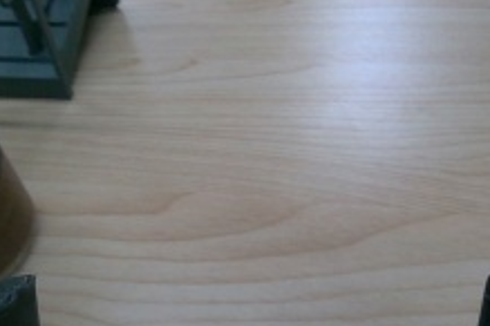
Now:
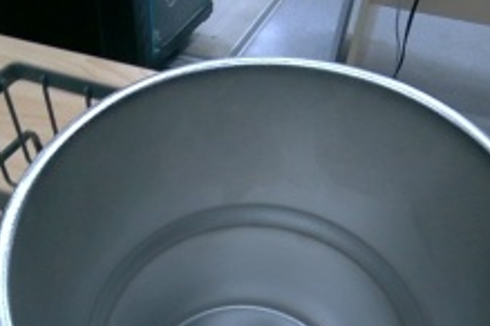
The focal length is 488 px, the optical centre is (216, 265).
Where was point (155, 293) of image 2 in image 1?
out of view
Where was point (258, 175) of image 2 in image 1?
out of view
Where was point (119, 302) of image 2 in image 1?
out of view
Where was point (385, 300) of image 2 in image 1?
out of view
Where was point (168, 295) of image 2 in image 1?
out of view
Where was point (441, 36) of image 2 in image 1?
out of view
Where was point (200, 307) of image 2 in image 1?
out of view
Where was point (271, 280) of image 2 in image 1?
out of view
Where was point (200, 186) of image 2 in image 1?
out of view
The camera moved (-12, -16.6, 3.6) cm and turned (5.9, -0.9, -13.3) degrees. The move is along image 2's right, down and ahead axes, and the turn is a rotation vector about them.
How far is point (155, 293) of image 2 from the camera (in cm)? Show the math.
In image 1: out of view, so can't triangulate
Depth: about 10.6 cm
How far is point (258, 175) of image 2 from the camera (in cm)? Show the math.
In image 1: out of view, so can't triangulate
Depth: about 9.2 cm
